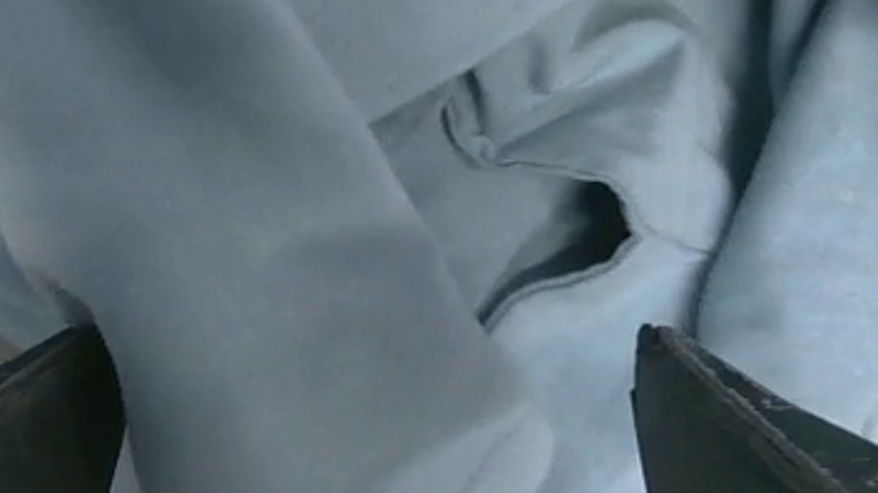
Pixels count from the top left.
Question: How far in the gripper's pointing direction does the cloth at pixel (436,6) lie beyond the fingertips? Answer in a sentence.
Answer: The axial distance from the jaws to the cloth is 6.2 cm.

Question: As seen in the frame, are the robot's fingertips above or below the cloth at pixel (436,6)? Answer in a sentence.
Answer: The robot's fingertips appear below the cloth at pixel (436,6) in the frame.

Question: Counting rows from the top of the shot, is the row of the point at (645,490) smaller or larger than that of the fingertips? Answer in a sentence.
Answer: The row number is larger for the point at (645,490).

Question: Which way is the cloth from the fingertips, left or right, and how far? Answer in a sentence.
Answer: With respect to the gripper tips, the lateral displacement of the cloth is 0.8 cm to the right.

